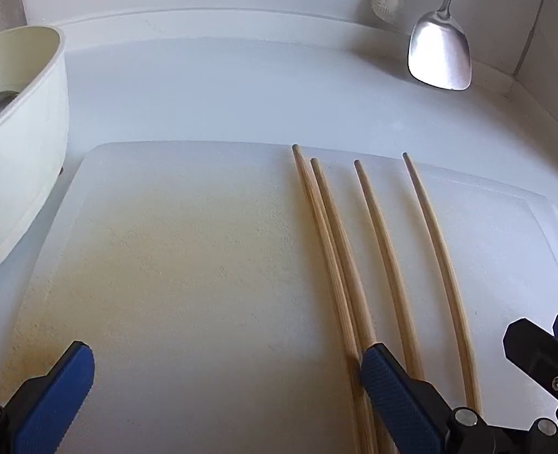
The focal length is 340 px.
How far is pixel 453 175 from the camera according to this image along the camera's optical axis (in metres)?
0.23

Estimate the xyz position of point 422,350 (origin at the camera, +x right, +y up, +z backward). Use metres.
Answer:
(0.065, -0.052, -0.131)

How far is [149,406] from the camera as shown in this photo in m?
0.10

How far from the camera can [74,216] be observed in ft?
0.50

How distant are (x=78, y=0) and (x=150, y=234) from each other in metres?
0.38

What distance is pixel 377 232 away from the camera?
167mm

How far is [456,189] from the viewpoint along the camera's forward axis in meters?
0.21

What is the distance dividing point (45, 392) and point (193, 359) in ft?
0.20

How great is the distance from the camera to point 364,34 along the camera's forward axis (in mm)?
379

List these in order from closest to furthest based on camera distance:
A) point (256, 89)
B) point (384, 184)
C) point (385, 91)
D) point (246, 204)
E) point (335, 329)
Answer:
point (335, 329), point (246, 204), point (384, 184), point (256, 89), point (385, 91)

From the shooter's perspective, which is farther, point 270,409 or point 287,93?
point 287,93

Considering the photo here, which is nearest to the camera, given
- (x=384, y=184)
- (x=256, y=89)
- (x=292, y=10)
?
(x=384, y=184)

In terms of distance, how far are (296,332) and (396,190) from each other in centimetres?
11.4

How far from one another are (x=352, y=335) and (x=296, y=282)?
0.03 meters

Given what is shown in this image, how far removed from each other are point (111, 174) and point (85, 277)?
2.76 inches

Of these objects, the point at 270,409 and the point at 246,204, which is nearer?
the point at 270,409

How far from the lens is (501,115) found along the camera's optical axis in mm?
377

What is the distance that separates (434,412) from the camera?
0.234ft

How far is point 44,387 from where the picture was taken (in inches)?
2.58

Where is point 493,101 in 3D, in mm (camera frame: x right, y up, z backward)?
(331, 192, -404)

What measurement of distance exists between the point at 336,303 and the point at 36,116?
0.16 metres

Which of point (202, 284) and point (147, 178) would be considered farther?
point (147, 178)

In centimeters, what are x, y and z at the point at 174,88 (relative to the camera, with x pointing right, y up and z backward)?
(-8.6, 12.2, -26.1)
